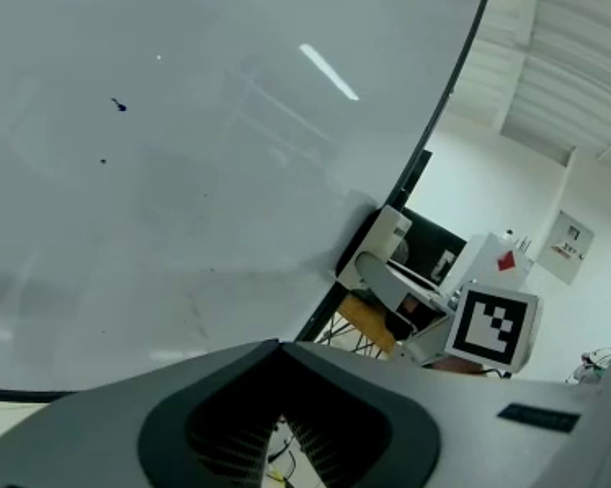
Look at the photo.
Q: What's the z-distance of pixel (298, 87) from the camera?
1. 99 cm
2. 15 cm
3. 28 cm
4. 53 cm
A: 2
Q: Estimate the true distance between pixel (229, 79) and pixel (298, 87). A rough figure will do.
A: 5 cm
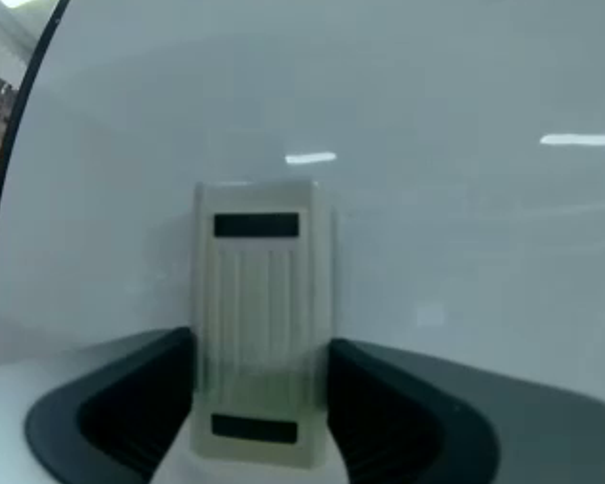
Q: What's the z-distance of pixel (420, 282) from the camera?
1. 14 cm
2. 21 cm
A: 1
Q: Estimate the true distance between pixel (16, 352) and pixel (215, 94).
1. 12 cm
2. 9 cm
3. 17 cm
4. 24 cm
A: 4
